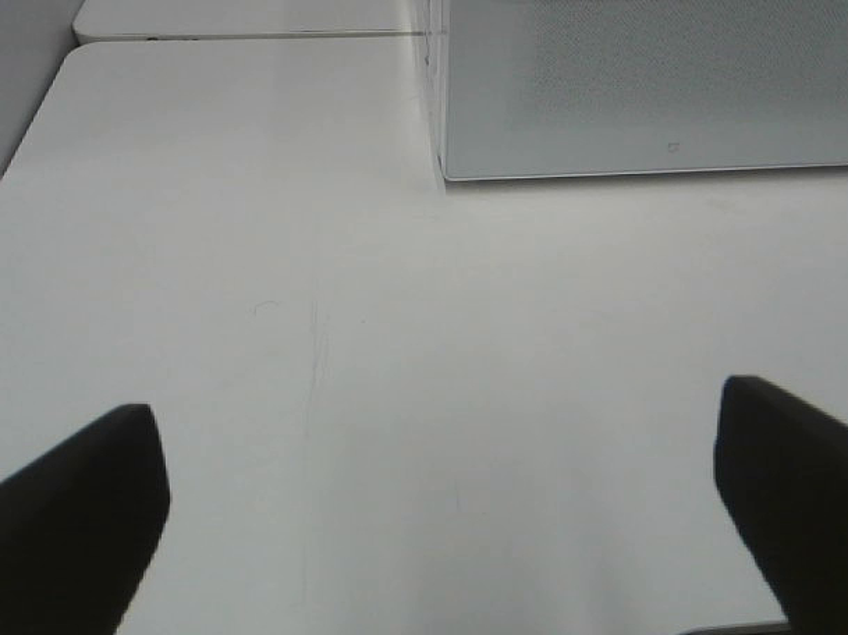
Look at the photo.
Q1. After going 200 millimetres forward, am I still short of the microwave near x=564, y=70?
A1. yep

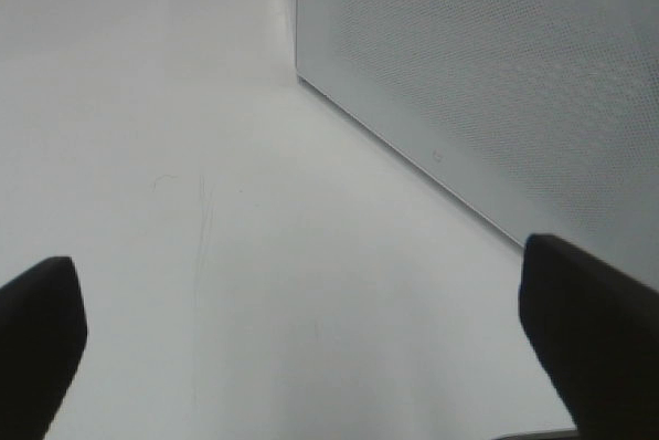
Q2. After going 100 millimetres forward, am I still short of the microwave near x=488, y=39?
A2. yep

